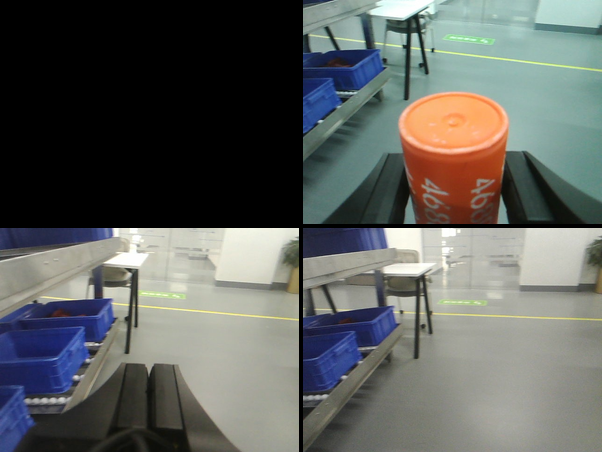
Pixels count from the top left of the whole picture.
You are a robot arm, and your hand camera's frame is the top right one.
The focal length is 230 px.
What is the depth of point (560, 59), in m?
2.93
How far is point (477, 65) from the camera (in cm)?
274.4
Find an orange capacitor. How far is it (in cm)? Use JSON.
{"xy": [453, 154], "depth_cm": 7.7}
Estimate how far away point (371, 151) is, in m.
1.57
